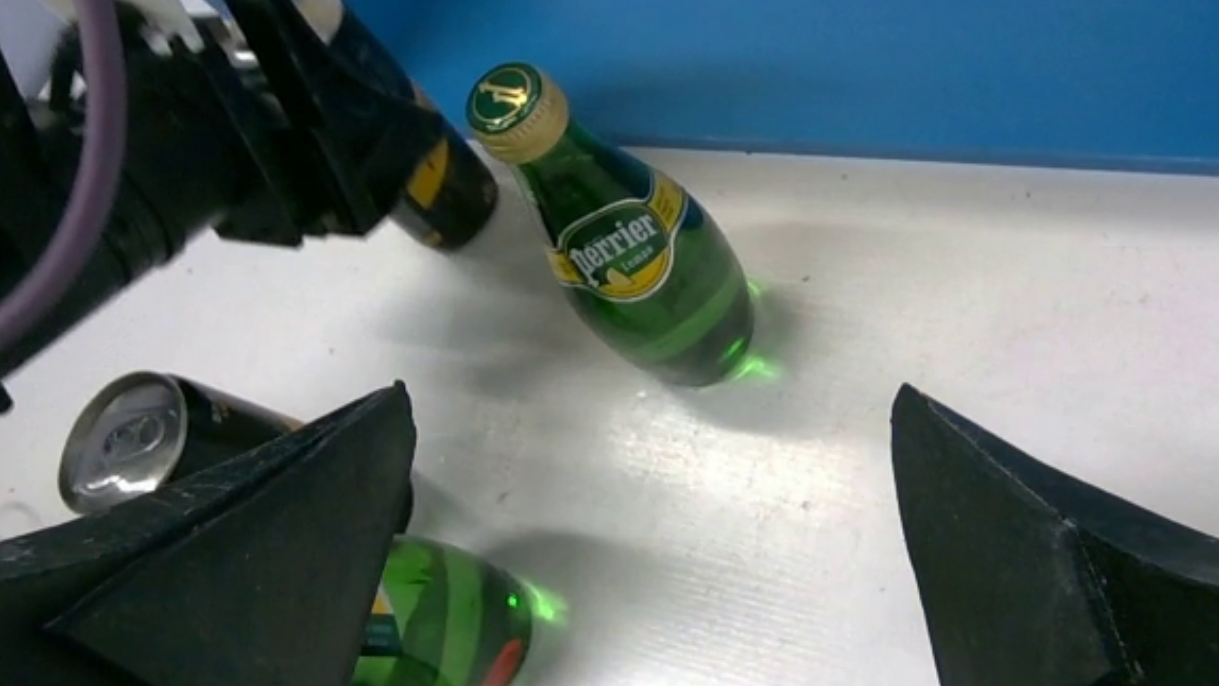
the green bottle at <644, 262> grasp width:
5.2 cm
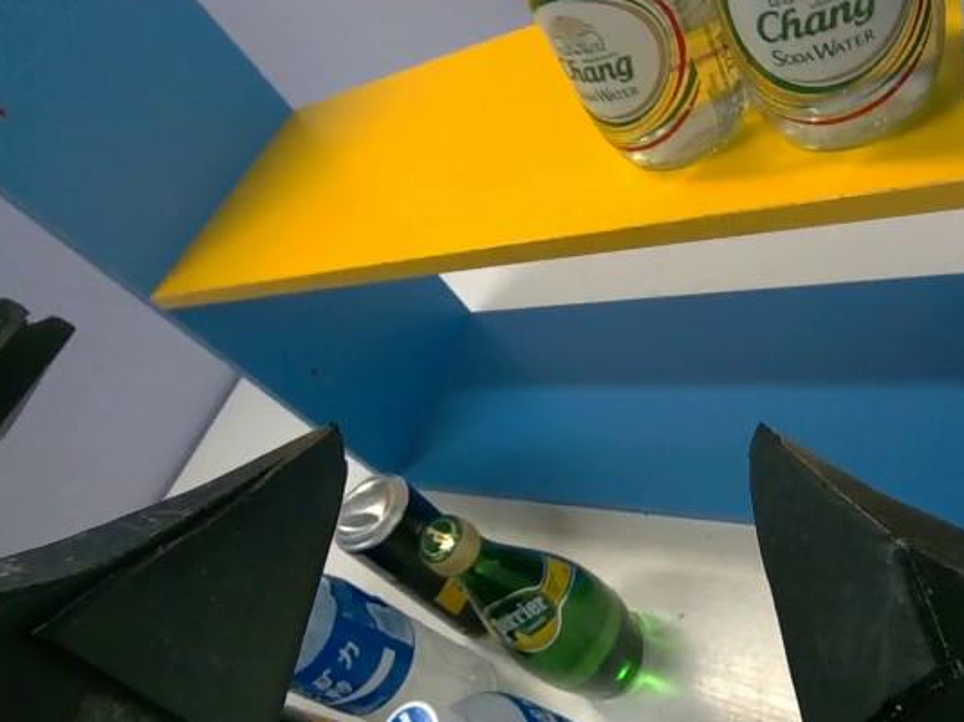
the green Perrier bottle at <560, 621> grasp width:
5.5 cm
